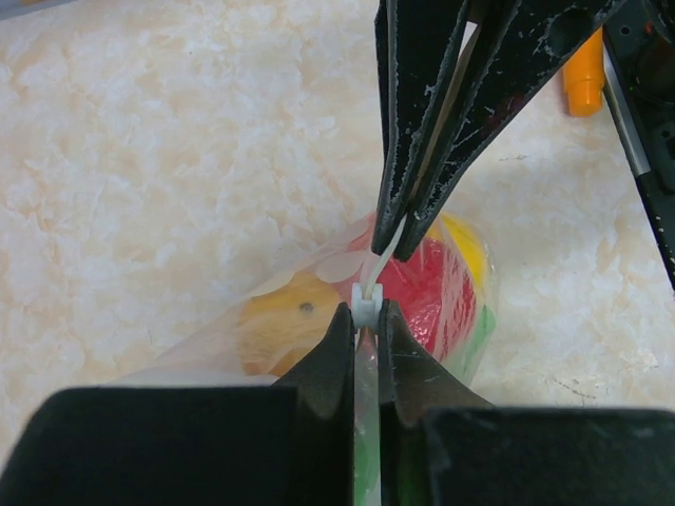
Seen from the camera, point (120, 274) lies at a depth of 0.42 meters.
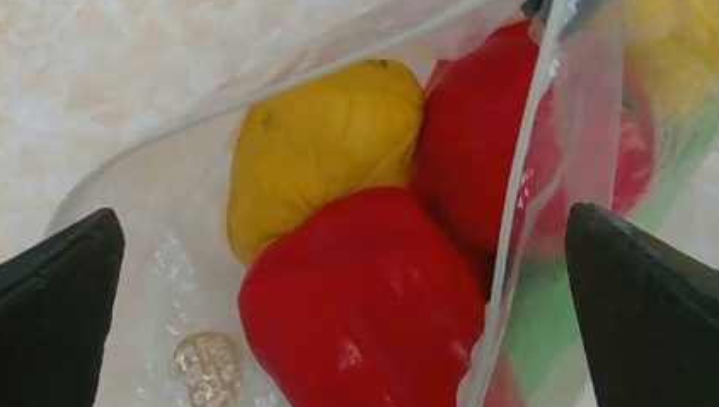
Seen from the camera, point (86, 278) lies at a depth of 0.13 meters.
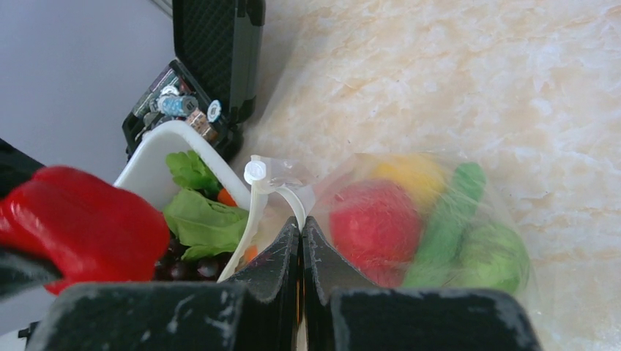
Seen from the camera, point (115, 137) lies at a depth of 0.79 meters.
